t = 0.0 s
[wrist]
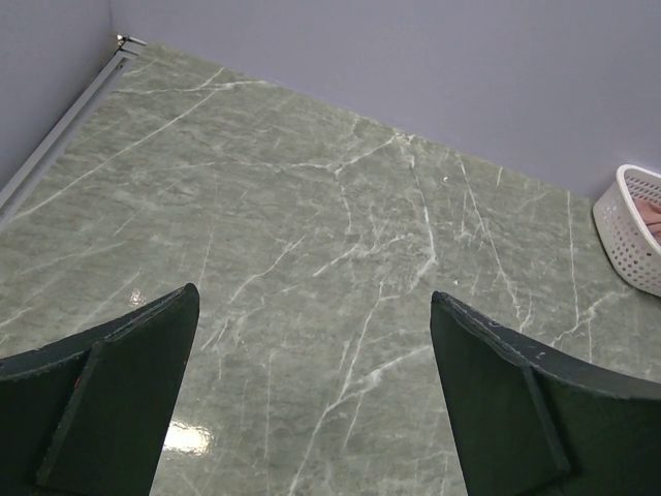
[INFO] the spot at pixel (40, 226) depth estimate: 0.40m
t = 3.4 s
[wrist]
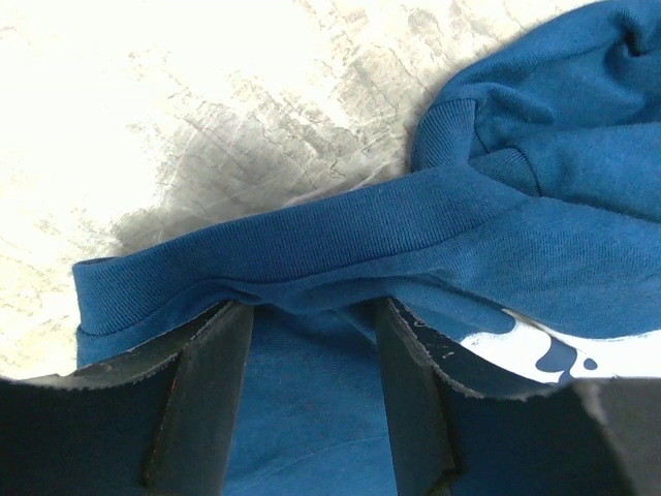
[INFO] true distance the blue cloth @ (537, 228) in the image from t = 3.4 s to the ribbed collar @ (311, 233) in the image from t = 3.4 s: 0.08m
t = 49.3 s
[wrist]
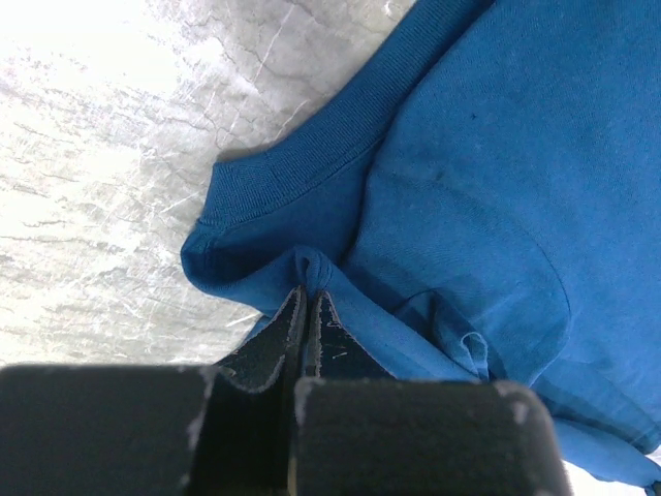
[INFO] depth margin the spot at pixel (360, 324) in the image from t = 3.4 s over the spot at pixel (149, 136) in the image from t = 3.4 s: 0.04m
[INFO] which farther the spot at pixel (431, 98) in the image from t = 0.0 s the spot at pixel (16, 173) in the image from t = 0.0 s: the spot at pixel (431, 98) in the image from t = 0.0 s
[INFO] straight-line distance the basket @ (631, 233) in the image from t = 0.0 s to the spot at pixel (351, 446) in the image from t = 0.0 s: 0.56m
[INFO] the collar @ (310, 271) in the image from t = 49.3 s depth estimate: 0.15m
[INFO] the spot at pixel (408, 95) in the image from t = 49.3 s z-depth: 0.14m
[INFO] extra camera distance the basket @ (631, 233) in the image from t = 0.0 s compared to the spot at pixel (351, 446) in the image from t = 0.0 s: 0.25m
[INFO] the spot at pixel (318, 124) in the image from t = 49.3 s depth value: 0.15m
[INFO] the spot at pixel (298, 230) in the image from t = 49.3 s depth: 0.17m
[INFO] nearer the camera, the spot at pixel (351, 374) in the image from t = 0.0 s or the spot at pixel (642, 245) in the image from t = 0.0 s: the spot at pixel (351, 374) in the image from t = 0.0 s
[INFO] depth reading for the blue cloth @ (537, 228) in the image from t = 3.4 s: 0.14m
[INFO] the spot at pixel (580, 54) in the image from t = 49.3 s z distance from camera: 0.14m
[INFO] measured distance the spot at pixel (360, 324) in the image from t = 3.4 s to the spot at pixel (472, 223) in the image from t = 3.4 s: 0.06m
